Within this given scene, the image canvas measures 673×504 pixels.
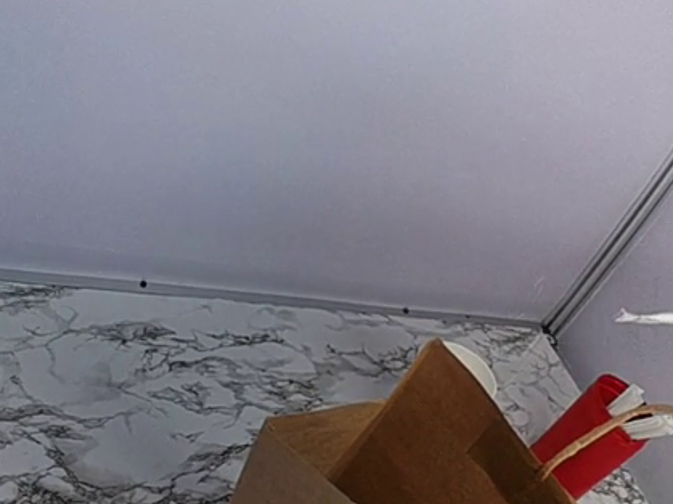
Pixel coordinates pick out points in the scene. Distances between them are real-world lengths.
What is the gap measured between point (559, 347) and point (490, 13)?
2.258ft

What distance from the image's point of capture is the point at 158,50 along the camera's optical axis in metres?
0.524

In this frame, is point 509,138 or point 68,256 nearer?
point 68,256

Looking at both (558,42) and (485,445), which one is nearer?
(485,445)

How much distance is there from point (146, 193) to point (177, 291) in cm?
14.5

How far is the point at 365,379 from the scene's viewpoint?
691mm

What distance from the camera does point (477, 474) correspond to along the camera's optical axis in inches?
10.60

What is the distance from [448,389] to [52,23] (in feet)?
1.651

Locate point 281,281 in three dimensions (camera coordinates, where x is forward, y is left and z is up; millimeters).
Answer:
(768, 78, -42)

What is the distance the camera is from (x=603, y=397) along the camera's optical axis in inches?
25.25

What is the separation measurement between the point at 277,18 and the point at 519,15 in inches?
11.45

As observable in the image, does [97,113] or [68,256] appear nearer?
[97,113]

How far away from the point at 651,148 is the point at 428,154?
41.6 cm

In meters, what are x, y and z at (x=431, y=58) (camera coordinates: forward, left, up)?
(0.612, -0.109, 0.231)

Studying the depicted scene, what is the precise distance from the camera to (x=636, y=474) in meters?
0.783

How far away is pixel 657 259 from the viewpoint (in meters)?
0.834

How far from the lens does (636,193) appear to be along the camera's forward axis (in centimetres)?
85.3

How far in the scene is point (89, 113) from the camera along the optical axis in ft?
1.780

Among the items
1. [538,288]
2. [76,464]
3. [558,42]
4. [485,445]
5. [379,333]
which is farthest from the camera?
[538,288]

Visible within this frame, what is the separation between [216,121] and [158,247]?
188 mm

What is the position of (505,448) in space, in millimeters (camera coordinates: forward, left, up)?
(257, -87, -100)

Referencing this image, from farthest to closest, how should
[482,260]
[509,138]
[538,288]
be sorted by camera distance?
[538,288] > [482,260] > [509,138]

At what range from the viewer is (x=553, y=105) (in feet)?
2.275
